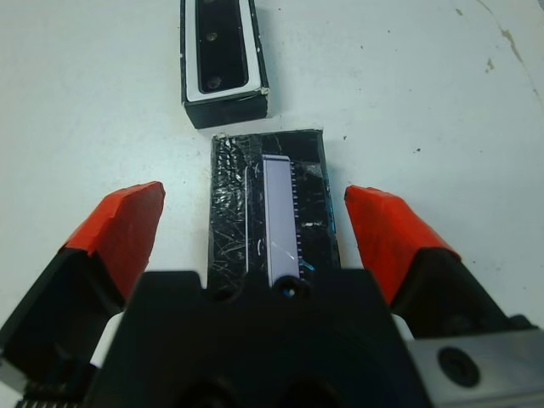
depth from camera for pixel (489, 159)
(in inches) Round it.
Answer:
5 in
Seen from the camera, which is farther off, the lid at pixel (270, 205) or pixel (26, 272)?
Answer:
pixel (26, 272)
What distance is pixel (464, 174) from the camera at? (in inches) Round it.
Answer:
5 in
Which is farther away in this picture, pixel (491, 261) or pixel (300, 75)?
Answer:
pixel (300, 75)
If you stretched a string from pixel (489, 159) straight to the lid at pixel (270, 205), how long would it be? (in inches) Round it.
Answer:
5 in
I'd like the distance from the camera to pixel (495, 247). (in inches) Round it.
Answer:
5 in
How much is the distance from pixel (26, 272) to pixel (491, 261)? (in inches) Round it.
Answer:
10 in
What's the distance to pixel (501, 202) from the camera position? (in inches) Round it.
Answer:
5 in
